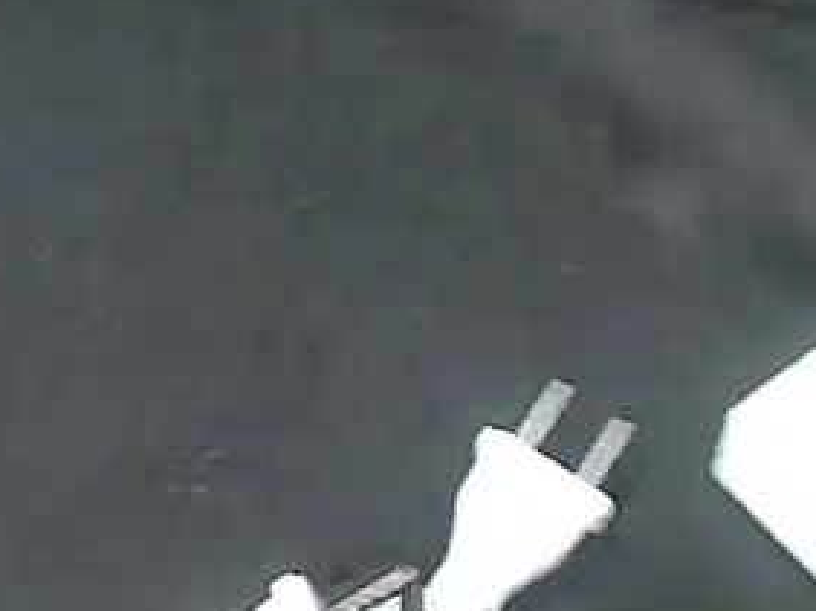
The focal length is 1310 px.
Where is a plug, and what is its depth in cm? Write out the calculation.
Location: (525, 511)
Edge pixels: (467, 472), (557, 566)
Size in pixels = √((557 − 467)² + (566 − 472)²) = 130 px
Physical size ≈ 2.2 cm
Distance from the camera = focal length × physical size / size in pixels = 1310 × 2.2 / 130 = 22.2 cm
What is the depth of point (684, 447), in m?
0.24
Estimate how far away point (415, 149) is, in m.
0.26
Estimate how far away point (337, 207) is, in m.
0.26
